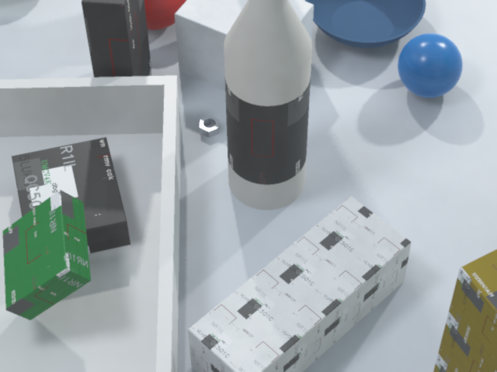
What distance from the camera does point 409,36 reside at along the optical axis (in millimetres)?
1225

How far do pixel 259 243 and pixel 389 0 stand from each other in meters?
0.359

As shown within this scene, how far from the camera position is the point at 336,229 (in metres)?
0.983

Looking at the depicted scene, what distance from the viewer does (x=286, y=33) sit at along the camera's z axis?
918mm

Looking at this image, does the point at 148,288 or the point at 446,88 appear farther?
the point at 446,88

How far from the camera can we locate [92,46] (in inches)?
42.05

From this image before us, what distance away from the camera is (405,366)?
38.21 inches

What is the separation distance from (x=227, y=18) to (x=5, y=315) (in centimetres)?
36.9

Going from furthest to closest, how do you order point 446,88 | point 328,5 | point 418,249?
point 328,5 → point 446,88 → point 418,249

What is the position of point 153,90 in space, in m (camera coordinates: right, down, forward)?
(-0.093, -0.094, 1.085)

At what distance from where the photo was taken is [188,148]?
1127mm

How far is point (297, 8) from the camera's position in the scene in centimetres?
113.1

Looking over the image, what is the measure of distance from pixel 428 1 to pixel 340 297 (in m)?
0.460

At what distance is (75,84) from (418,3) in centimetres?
39.2

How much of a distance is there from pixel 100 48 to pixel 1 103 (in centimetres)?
11.7

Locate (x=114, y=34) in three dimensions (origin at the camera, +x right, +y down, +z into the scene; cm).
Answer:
(-12.7, -14.4, 105.2)

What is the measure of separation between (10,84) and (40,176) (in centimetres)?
10.1

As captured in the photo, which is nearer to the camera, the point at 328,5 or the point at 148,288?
the point at 148,288

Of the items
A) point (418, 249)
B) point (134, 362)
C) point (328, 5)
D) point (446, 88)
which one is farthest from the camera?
point (328, 5)

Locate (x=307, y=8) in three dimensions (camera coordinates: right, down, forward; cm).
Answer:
(6.0, -18.2, 113.1)

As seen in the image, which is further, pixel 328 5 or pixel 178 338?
pixel 328 5

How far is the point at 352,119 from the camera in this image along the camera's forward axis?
3.771 ft

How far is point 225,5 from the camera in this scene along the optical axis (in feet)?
3.721
